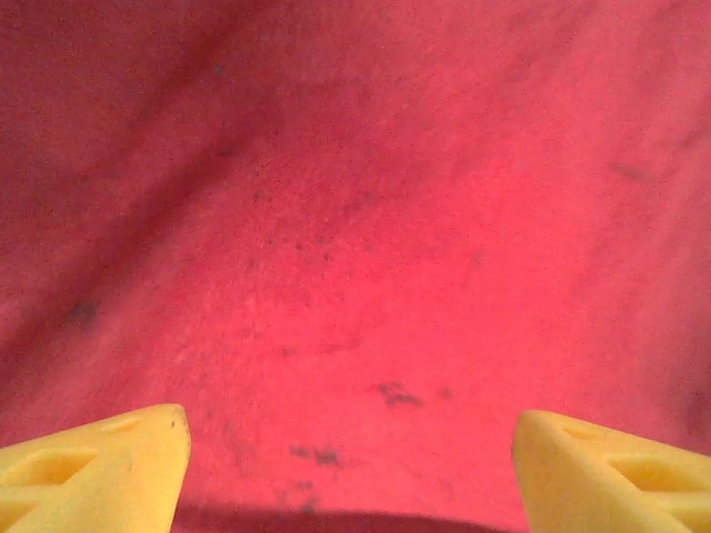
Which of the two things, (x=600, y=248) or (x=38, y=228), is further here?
(x=600, y=248)

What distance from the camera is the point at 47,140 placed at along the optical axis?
126 millimetres

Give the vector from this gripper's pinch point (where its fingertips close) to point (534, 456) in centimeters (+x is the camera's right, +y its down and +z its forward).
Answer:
(3.6, 0.3, -0.8)

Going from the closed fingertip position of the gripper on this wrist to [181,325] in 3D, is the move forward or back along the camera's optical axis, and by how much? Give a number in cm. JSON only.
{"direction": "forward", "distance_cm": 6.0}

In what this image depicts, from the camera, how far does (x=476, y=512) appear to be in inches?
9.88

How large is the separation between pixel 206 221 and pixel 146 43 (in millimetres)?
58

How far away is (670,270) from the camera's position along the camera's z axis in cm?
33.6

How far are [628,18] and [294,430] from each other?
30.7cm

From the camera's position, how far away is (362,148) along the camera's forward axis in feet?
0.592

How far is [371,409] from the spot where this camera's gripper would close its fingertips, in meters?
0.113

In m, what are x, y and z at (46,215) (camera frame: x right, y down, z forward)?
(-0.090, -0.016, 0.128)

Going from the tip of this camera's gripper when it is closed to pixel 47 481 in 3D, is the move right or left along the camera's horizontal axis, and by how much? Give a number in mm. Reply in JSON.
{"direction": "left", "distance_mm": 51}

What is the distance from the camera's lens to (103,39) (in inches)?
5.09

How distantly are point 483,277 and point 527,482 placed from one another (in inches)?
5.87

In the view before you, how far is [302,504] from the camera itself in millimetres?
190

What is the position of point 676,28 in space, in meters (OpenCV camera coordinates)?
(0.222, -0.164, 0.294)

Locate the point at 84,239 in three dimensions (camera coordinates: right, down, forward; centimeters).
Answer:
(-8.1, -1.0, 13.4)

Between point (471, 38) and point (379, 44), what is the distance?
0.055 meters

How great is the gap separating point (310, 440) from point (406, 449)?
56mm

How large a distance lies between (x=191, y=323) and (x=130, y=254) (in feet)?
0.104

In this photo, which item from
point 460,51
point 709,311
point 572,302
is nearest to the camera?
point 460,51

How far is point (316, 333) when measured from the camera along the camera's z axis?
0.181 m

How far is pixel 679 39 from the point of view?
298 mm

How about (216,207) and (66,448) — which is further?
(216,207)

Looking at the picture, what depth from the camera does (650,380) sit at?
1.121 ft

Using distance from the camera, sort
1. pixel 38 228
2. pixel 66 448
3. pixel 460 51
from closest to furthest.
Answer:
1. pixel 66 448
2. pixel 38 228
3. pixel 460 51
